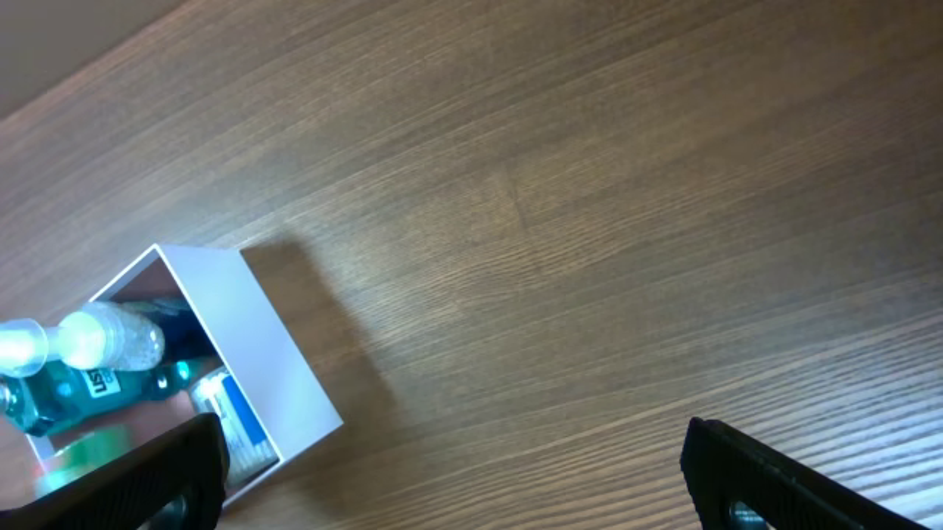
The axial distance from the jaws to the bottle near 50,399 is 19.2 centimetres.
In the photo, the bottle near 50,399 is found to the left of the gripper.
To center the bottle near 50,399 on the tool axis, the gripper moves 29.7 centimetres to the left and 15.6 centimetres down.
